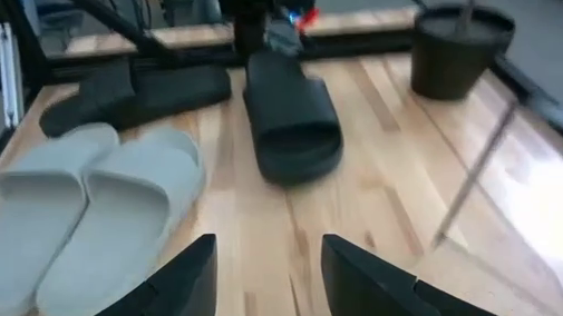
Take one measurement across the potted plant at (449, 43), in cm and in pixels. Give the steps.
True span ≈ 11.6 cm
Endpoints: (417, 15), (482, 72)
Span in pixels = √((482 − 417)² + (72 − 15)²) = 86 px
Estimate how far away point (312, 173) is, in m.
0.394
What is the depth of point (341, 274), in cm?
8.8
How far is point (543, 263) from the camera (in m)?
0.327
